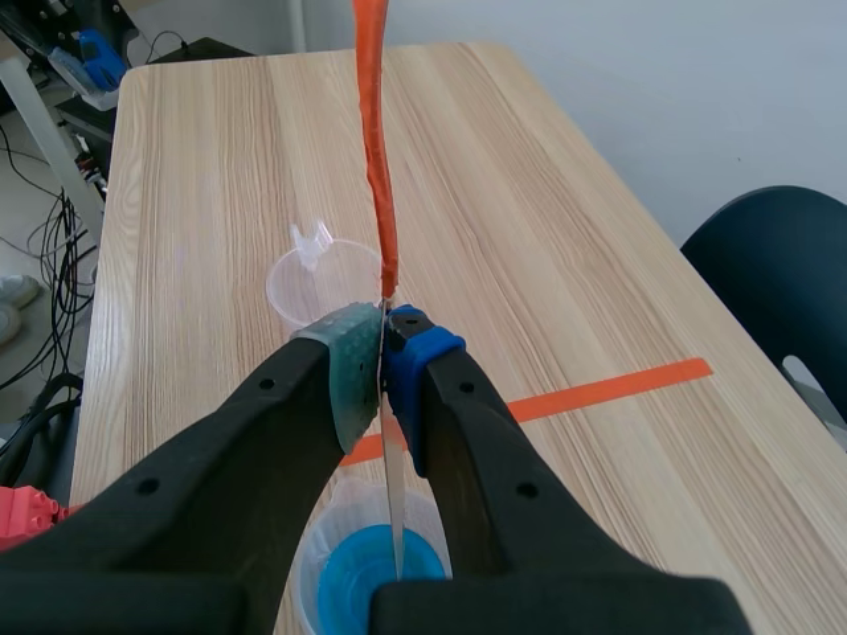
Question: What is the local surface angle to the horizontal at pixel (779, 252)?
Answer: 60°.

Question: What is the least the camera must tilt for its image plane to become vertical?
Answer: 52°.

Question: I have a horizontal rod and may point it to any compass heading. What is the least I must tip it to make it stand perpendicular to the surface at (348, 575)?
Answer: 61°.

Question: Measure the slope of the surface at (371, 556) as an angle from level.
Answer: 36°.

